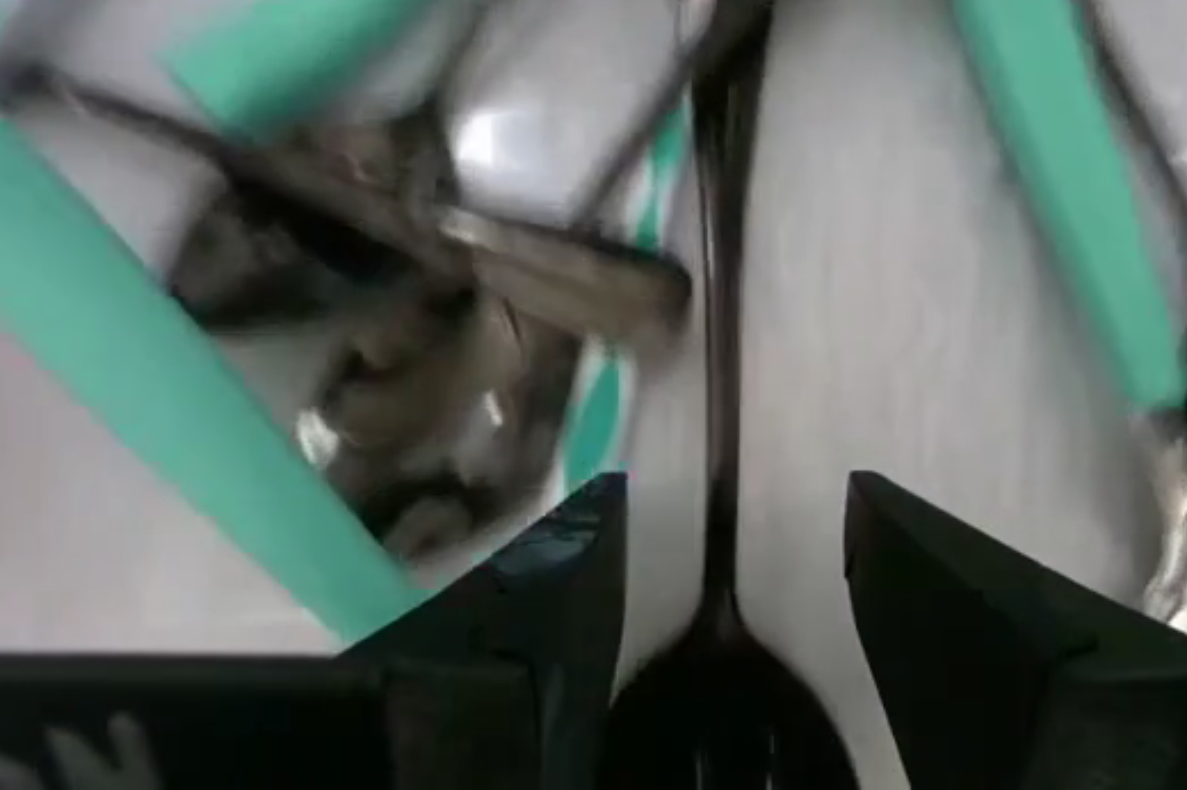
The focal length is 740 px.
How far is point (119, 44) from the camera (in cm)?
14.2
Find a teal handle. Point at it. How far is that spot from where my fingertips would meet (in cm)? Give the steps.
Where the fingertips would meet: at (729, 514), depth ≈ 11.0 cm
Teal handle: at (1016, 14), depth ≈ 14.1 cm
Forward = object depth - fingertip depth = 14.1 - 11.0 = 3.1 cm
Right of the fingertips ≈ 5.8 cm
Down from the fingertips ≈ -9.0 cm
Straight-line distance = sqrt(forward^2 + right^2 + down^2) = sqrt(3.1^2 + 5.8^2 + (-9.0)^2) = 11.1 cm
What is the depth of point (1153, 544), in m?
0.12
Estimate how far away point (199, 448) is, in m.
0.10
